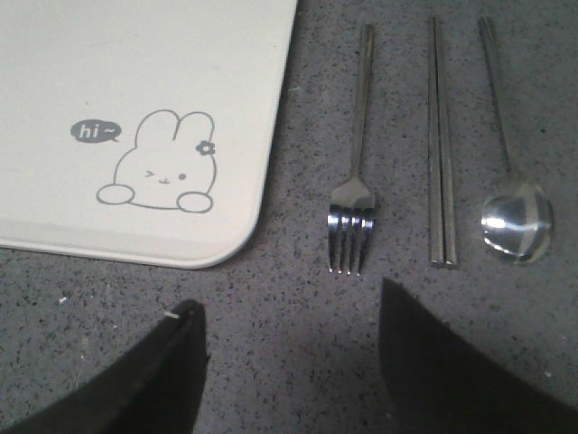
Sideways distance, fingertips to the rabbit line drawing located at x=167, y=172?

Left 2.9 in.

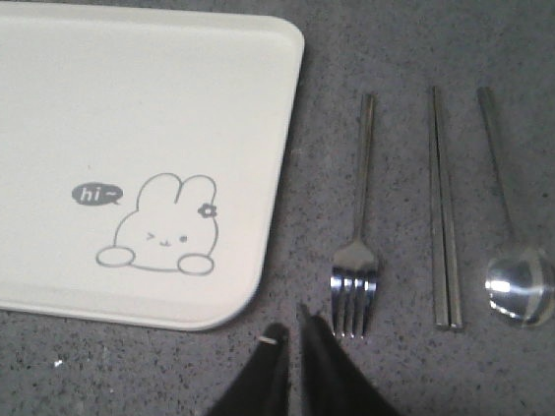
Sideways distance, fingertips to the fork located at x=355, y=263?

Right 1.3 in.

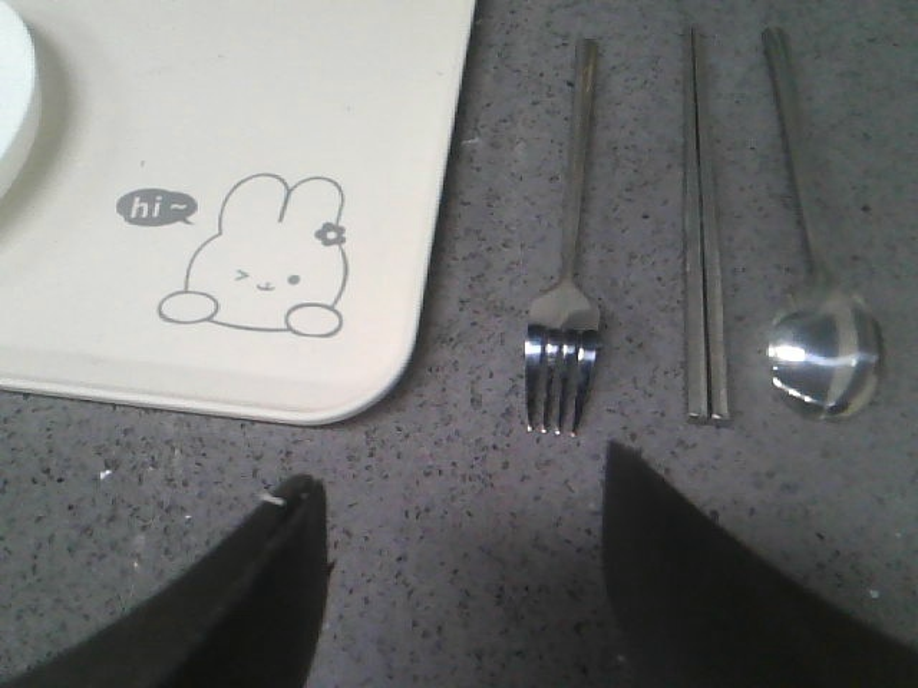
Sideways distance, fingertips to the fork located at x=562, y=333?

Right 1.3 in.

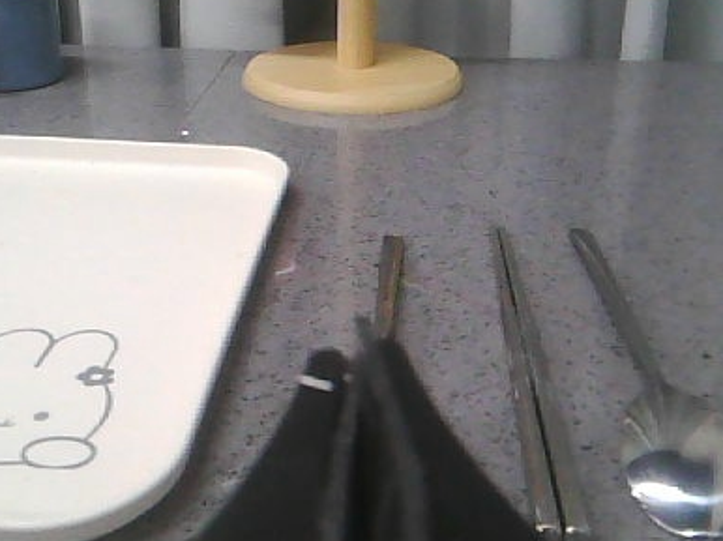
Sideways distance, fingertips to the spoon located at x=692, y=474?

Right 3.6 in.

